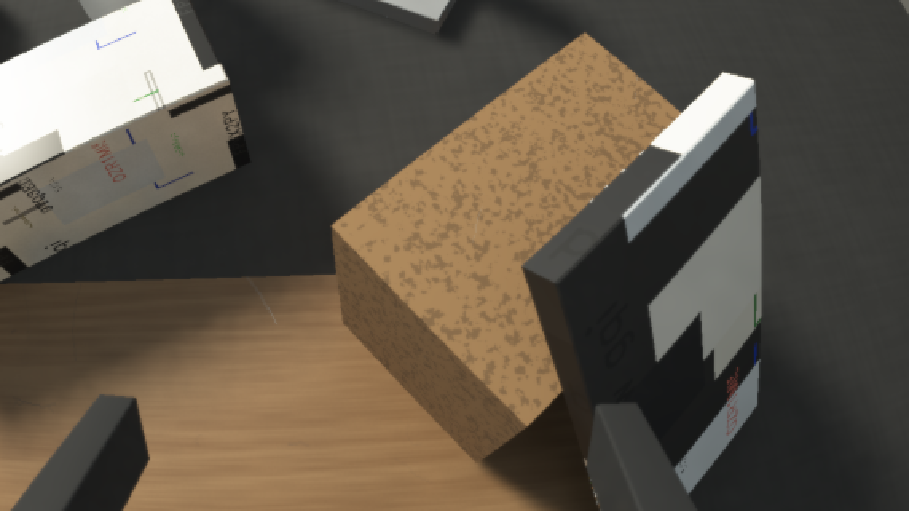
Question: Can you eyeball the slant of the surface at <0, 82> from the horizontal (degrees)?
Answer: 0

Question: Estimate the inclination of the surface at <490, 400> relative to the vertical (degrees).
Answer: 1

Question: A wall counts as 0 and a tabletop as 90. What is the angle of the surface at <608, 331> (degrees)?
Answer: 35

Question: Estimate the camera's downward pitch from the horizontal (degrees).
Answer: 66

